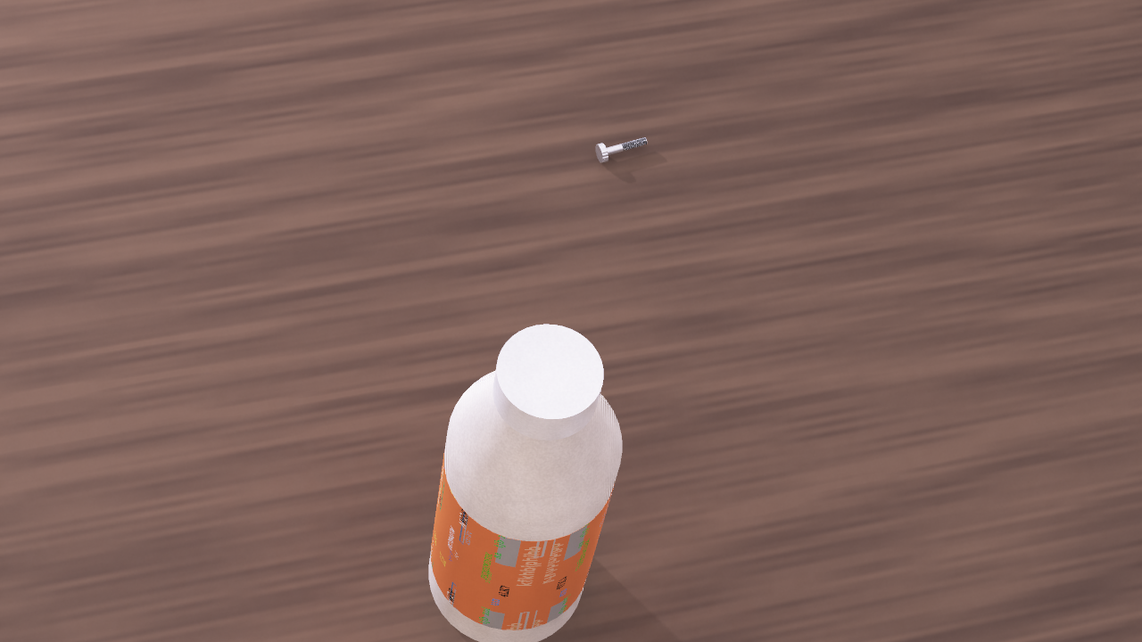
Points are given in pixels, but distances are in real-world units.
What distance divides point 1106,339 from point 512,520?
0.277 meters

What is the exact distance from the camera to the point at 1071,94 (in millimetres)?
867

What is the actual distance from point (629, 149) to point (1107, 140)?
0.188 meters

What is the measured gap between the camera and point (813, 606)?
74.8 centimetres

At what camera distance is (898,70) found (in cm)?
86.4

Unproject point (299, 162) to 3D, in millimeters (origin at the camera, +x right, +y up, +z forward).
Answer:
(-99, 58, 812)

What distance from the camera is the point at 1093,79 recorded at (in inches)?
34.34

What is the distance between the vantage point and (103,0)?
83.9 centimetres

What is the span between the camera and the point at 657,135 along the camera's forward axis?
836 mm

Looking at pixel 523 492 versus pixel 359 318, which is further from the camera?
pixel 359 318

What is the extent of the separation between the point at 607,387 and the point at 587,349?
0.158 m

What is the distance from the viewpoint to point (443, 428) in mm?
765

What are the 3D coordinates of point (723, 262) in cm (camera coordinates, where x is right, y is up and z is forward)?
(5.5, 2.1, 81.1)

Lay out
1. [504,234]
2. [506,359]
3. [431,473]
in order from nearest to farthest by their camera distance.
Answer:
[506,359], [431,473], [504,234]

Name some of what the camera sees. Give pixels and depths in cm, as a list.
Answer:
- bolt (617, 148): 82.5 cm

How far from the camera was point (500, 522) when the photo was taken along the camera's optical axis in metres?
0.648

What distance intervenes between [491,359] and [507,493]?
0.147 meters

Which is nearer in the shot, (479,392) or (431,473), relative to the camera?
(479,392)
